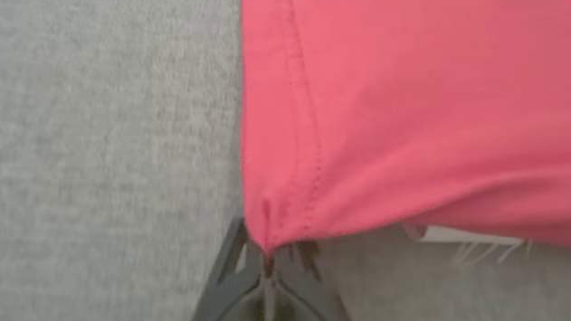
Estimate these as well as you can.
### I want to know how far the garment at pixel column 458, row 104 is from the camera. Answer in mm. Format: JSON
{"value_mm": 140}

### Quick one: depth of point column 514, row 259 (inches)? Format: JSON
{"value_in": 4.8}

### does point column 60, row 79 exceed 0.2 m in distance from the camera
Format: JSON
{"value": false}

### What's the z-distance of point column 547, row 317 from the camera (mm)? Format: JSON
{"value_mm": 114}

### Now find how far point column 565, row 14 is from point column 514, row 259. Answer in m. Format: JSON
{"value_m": 0.116}

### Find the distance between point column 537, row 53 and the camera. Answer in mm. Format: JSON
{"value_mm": 163}

